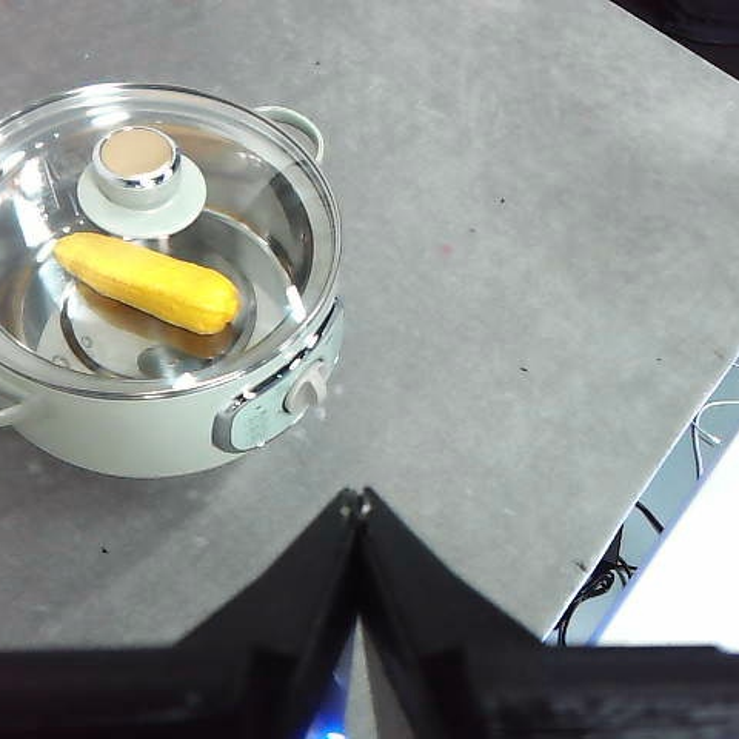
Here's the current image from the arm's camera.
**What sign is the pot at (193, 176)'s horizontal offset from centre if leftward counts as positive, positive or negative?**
positive

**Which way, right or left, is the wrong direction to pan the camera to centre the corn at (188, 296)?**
right

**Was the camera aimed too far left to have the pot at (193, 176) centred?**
no

